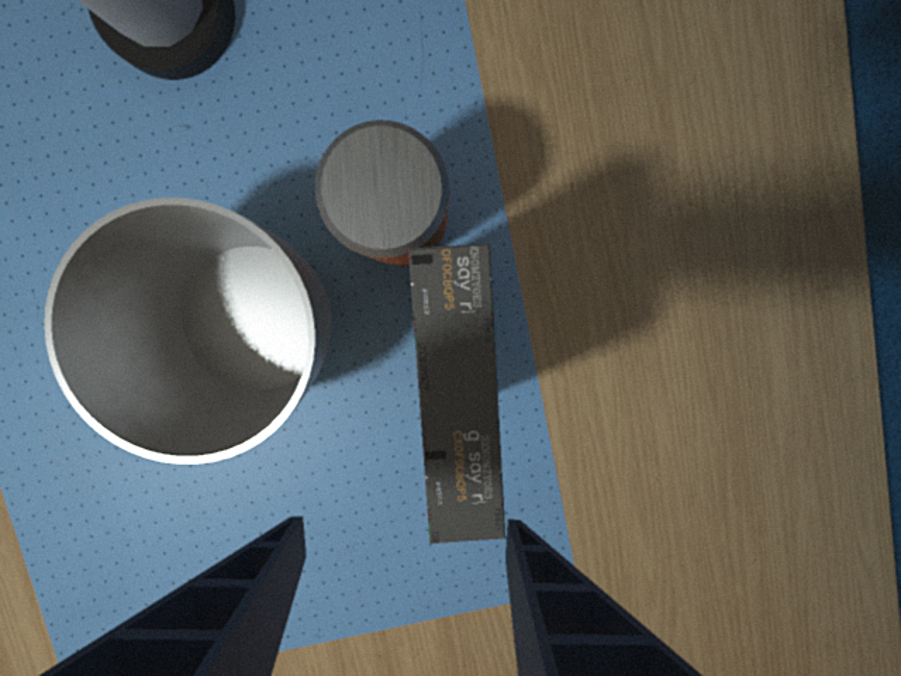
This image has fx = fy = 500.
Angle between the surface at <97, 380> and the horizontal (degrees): 86
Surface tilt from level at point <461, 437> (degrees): 0
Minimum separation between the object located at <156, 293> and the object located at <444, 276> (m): 0.06
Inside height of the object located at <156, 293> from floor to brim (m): 0.10
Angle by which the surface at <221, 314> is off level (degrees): 0
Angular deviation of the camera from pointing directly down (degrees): 7
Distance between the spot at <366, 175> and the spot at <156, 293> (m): 0.19
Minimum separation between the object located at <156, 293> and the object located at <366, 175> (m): 0.03
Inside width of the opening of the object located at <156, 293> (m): 0.13
